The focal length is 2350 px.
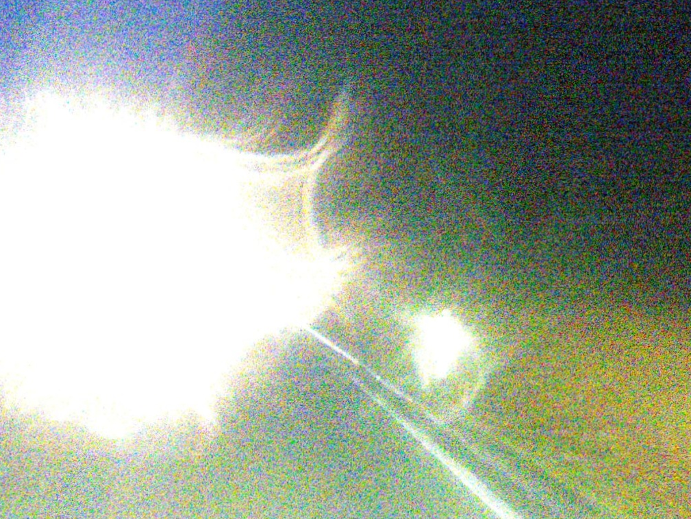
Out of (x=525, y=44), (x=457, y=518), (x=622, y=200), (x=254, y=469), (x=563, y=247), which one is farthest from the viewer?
(x=525, y=44)

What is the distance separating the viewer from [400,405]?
1079 inches

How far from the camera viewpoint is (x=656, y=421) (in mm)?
19688

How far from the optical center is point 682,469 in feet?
54.2

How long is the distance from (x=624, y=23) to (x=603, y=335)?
14650mm

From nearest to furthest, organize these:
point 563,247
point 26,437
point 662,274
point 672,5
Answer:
1. point 26,437
2. point 662,274
3. point 672,5
4. point 563,247

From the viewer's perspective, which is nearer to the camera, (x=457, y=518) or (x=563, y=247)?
(x=457, y=518)

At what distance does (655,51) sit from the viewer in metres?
36.6

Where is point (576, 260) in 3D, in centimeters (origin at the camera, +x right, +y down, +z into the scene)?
(394, 3, 4025)

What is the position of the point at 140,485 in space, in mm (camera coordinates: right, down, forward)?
(-1475, 1612, 16789)

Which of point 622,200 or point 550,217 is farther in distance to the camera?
point 550,217

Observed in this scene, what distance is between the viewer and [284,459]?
62.4 feet

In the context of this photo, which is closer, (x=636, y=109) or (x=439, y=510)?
(x=439, y=510)

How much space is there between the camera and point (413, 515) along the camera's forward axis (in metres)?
14.6

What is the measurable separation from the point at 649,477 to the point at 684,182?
1817 cm

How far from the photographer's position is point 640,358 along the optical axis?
78.7 ft

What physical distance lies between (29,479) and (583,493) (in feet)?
13.3

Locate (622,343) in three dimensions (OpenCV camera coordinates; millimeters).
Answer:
(3031, 917, 25787)

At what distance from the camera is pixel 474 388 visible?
2780 centimetres

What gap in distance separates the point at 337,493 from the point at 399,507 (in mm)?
723

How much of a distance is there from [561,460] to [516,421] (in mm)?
4385

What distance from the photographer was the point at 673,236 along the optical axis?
33.0 metres

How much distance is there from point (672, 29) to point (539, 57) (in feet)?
38.7
